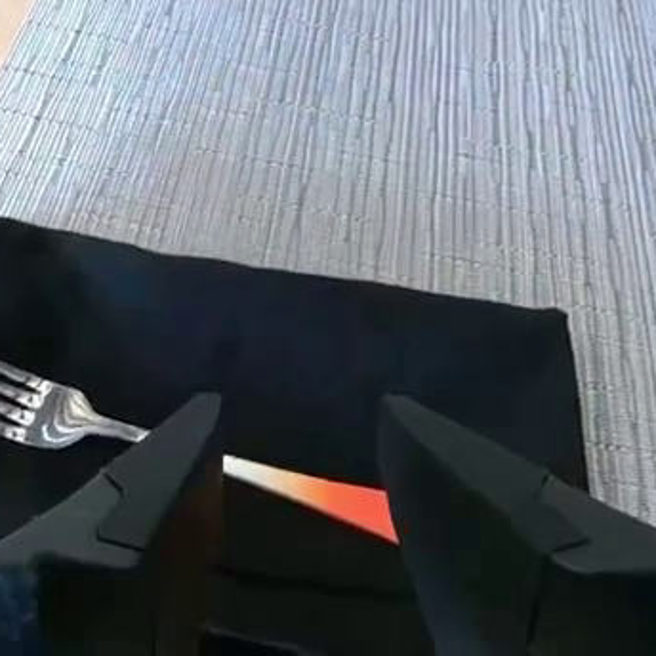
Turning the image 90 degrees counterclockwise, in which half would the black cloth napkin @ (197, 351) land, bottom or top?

bottom

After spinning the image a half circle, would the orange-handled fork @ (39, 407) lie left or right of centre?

right

